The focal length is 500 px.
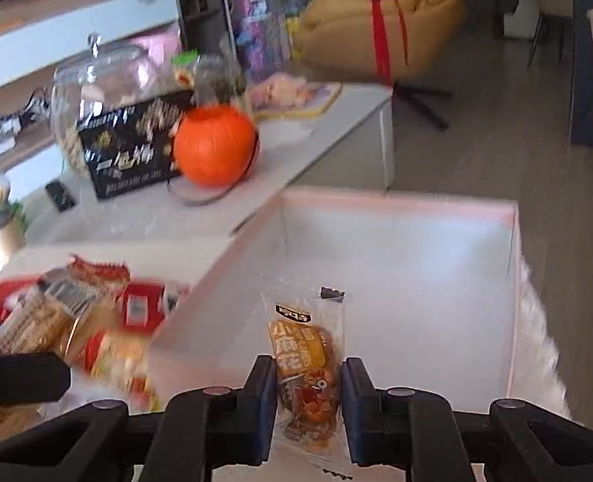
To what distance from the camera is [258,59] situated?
3291mm

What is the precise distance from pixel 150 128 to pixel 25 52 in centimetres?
135.2

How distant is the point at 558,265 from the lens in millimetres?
1196

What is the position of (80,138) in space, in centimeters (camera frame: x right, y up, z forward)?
(-40.9, 19.4, 87.3)

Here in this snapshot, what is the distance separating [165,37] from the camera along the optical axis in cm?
235.7

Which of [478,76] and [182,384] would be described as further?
[478,76]

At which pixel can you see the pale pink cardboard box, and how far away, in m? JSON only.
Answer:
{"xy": [407, 268], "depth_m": 0.406}

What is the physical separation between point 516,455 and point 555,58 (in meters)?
3.681

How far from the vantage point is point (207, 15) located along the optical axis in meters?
2.732

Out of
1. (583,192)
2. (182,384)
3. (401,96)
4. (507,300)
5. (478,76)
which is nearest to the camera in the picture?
(182,384)

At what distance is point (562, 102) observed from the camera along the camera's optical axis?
2.250m

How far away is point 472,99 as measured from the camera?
7.826 ft

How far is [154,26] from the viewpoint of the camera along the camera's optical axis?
2333 millimetres

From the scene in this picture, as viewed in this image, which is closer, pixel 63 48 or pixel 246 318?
pixel 246 318

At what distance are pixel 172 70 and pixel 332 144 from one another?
35.5 cm

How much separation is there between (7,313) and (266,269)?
8.62 inches

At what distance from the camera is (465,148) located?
6.162 feet

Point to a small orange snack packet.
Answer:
(305,362)

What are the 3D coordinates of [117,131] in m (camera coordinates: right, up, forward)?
(-0.339, 0.208, 0.891)
